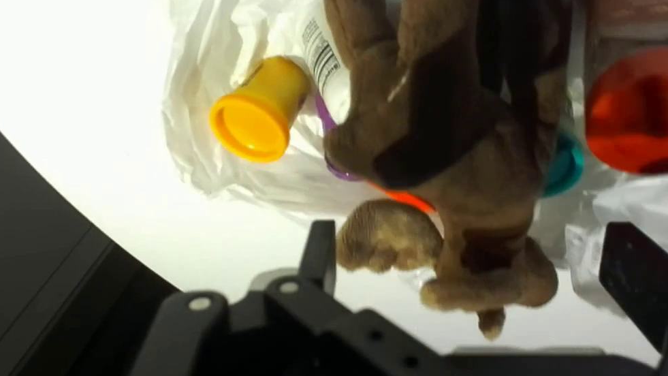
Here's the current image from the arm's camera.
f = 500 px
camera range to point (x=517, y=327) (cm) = 49.9
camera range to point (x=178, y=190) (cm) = 50.4
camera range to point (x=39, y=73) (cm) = 43.2
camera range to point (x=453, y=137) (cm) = 16.2
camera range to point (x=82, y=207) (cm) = 60.5
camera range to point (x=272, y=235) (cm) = 50.9
